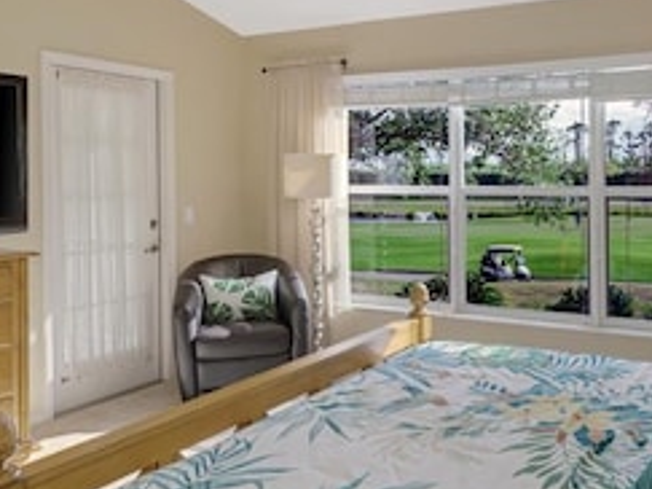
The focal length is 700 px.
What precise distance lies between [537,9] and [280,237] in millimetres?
2425

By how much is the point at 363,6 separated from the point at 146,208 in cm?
195

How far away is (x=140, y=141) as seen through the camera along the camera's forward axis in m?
4.74

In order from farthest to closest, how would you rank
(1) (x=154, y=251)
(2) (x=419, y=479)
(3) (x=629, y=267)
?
(1) (x=154, y=251) → (3) (x=629, y=267) → (2) (x=419, y=479)

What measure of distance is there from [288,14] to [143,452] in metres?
3.58

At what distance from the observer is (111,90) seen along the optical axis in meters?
4.54

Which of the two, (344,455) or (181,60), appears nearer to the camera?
(344,455)

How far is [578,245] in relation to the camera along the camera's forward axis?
431 cm

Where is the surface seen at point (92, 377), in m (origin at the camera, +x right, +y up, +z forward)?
(-1.36, -0.77, 4.63)

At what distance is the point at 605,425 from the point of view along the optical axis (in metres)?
1.90

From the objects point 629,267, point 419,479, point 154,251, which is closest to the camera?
point 419,479

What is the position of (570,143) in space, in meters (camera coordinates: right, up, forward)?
(1.57, 0.65, 4.25)

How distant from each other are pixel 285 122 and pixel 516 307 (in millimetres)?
2088

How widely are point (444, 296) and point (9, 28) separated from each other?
3071 millimetres

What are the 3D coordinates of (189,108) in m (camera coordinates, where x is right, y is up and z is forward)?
(-0.91, 0.96, 4.96)

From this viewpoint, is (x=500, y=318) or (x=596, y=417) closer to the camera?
(x=596, y=417)

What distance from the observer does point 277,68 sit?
16.7 feet

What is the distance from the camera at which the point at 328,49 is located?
4.93m

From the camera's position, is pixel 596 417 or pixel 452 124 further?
pixel 452 124

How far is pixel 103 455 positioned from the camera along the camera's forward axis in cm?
184

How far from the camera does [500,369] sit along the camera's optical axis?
2509 millimetres

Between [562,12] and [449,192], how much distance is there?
4.62 feet

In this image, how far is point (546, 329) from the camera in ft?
14.2
